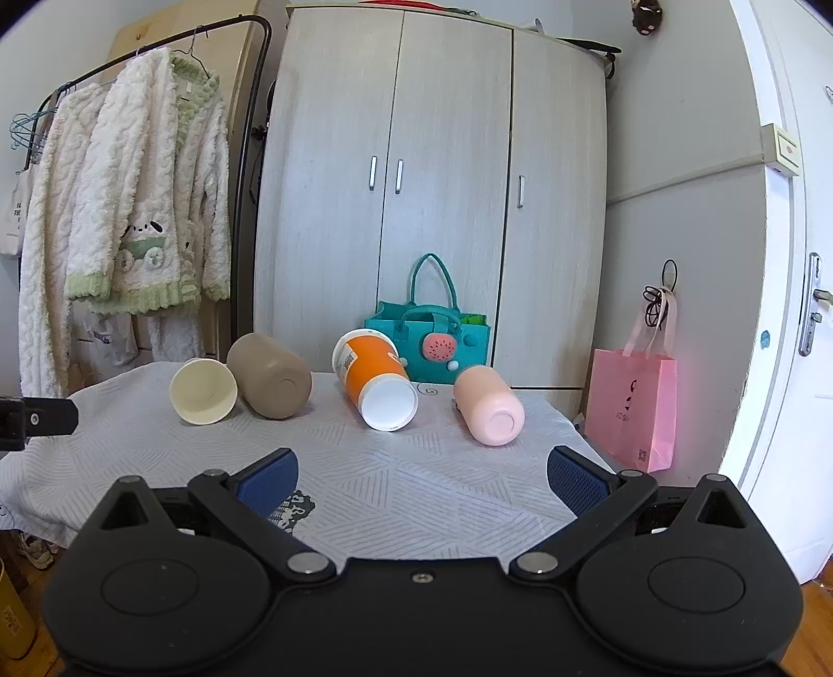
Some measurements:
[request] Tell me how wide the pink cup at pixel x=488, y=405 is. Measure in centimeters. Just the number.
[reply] 6
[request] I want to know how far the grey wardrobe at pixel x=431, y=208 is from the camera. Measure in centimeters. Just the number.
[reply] 101
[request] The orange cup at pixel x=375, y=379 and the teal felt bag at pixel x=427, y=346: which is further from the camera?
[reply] teal felt bag
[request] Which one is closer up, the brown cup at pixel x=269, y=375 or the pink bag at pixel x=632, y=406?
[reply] brown cup
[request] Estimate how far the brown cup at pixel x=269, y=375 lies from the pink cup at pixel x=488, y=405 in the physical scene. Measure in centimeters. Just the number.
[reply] 22
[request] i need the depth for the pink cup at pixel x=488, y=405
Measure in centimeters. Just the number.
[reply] 37
